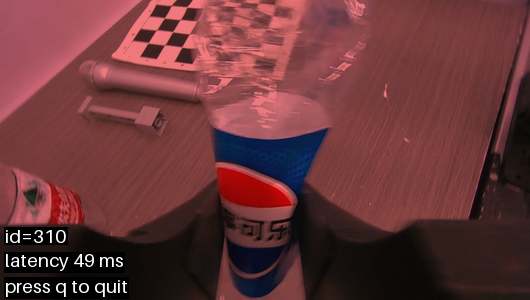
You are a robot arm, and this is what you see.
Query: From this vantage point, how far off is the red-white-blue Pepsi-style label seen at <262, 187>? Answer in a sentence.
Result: I'd say 3.8 inches.
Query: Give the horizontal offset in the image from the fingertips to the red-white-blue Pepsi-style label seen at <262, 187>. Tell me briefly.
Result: Just about 0.1 inches to the right.
